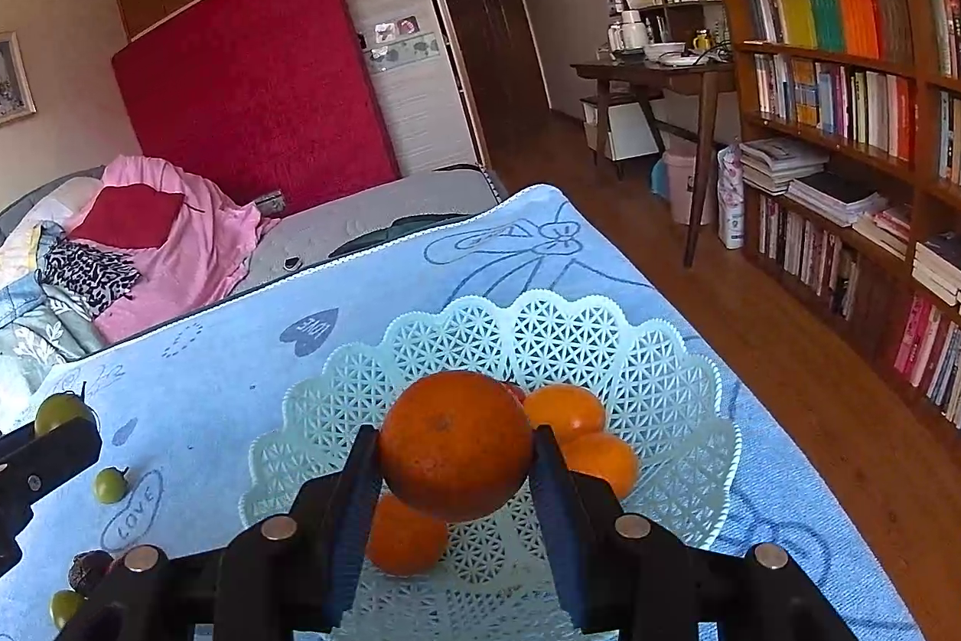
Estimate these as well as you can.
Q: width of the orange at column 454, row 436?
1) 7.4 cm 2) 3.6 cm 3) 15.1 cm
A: 2) 3.6 cm
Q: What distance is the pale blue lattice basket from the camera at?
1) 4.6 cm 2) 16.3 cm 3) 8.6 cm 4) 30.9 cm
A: 2) 16.3 cm
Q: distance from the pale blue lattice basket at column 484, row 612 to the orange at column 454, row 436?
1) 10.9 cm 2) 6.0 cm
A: 1) 10.9 cm
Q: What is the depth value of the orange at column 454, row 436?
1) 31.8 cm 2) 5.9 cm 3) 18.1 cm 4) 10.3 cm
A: 4) 10.3 cm
